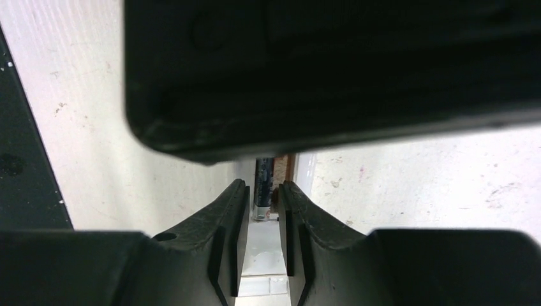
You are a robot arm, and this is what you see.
**Question:** does the point at <407, 217> exceed 10 cm in distance from the camera
(Y/N)
**Answer:** Y

**Question:** Quick sanity check: the point at <242, 186> more than 30 cm out from the camera? (Y/N)
**Answer:** N

**Question:** Range to the point at <88, 81>?
**Answer:** approximately 14.5 cm

**Question:** Length of the straight line joining the point at <57, 203> and the point at <477, 208>?
**Answer:** approximately 29.3 cm

